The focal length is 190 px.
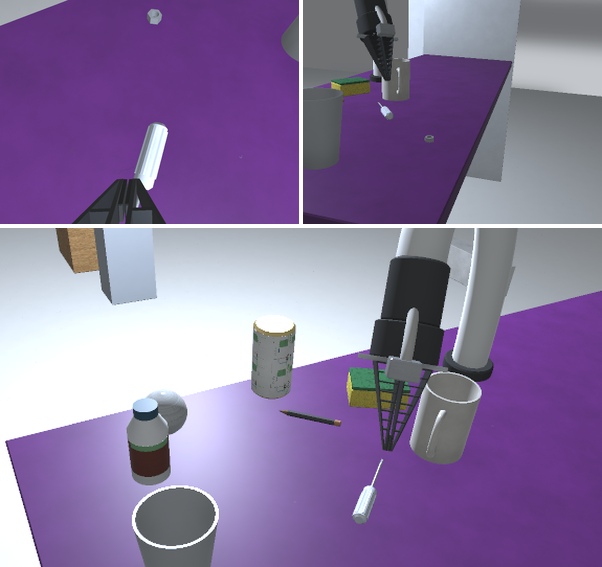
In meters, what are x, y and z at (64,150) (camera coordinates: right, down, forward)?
(-0.078, 0.036, 0.175)

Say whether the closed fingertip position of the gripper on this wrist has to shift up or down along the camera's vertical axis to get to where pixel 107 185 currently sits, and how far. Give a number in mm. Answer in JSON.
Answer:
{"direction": "down", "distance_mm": 28}

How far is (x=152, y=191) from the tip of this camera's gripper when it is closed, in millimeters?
83

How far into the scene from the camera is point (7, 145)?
0.172 meters

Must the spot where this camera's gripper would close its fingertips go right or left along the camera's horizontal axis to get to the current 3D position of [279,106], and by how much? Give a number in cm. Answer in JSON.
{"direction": "right", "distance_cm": 15.6}

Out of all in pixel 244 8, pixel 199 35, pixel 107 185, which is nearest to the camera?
pixel 107 185

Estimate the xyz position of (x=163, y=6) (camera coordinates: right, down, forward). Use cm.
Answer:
(2.0, -14.3, 25.5)

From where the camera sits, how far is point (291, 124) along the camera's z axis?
0.673ft

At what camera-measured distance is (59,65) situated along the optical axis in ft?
0.681

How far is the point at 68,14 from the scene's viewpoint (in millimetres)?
235

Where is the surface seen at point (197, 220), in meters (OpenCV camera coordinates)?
(0.041, 0.093, 0.163)

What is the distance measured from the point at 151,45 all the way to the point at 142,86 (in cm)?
5.8

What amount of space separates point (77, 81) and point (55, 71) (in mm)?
27

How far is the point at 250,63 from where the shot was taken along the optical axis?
23.2cm

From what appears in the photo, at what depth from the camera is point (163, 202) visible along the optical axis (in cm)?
16.6

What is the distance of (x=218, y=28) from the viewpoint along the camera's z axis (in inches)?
9.79

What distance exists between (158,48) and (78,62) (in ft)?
0.307

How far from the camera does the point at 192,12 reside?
25.5 cm

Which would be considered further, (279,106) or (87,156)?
(279,106)

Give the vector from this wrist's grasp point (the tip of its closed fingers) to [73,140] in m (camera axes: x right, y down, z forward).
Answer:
(-0.062, -0.010, 0.085)

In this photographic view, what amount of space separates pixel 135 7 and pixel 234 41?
0.446ft

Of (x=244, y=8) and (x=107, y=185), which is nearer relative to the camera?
(x=107, y=185)

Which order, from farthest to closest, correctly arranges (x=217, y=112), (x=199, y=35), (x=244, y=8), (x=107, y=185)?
(x=244, y=8) > (x=199, y=35) > (x=217, y=112) > (x=107, y=185)

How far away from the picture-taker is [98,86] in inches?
7.97

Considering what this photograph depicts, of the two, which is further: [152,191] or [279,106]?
[279,106]

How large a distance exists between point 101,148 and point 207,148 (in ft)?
0.341
